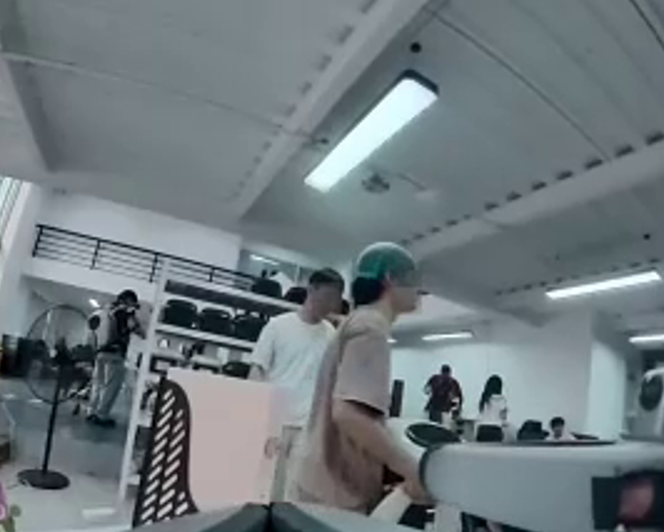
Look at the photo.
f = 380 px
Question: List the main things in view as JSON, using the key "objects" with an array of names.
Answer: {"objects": ["people", "standing fan", "shelving unit", "ceiling lights", "black railing", "dark slotted object"]}

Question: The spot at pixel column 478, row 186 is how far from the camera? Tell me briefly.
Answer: The z-distance from the camera to the spot at pixel column 478, row 186 is 3.11 m.

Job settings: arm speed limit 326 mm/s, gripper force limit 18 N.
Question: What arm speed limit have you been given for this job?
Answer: My arm speed limit for this job is 326 mm/s.

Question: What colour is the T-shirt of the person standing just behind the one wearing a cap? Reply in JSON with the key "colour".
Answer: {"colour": "white"}

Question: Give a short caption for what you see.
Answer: People in a bright, busy indoor workspace

